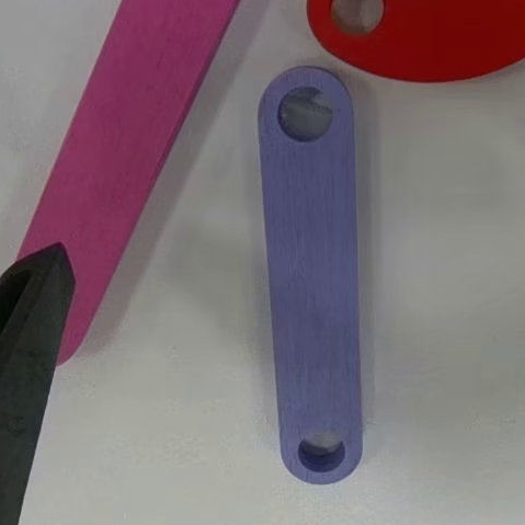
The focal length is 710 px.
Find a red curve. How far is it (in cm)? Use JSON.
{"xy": [481, 6], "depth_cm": 12.6}
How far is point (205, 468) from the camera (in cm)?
16.2
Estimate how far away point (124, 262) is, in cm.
14.7
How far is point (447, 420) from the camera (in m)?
0.16
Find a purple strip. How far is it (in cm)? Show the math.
Pixel: (310, 280)
Opposite edges: (304, 66), (318, 483)
Apparent size = sqrt((318 - 304)**2 + (483 - 66)**2) = 417 px
Real size ~ 8.8 cm
Depth = focal length * real size / apparent size = 710 * 8.8 / 417 = 15.0 cm
